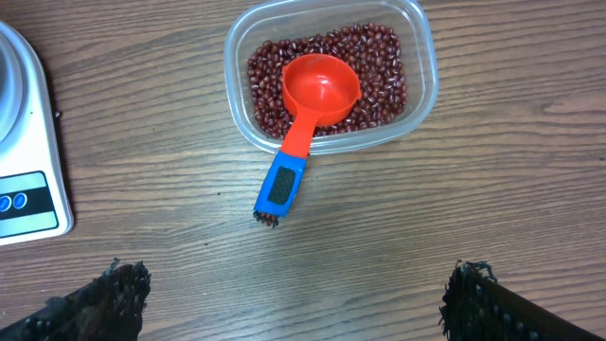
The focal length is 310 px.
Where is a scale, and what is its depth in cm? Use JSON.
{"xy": [36, 217], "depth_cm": 28.4}
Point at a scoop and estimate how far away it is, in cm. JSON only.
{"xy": [320, 83], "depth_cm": 27.5}
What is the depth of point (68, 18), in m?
0.302
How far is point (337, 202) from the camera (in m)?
0.305
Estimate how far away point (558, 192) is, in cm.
30.8
